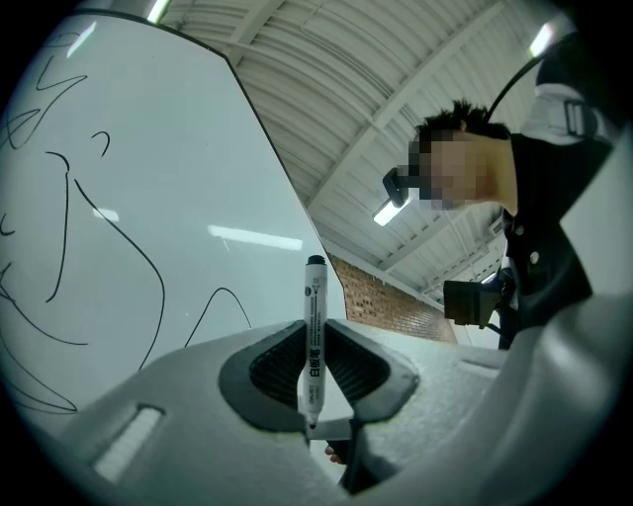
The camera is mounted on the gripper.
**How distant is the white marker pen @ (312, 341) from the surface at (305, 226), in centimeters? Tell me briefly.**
~43.1 cm

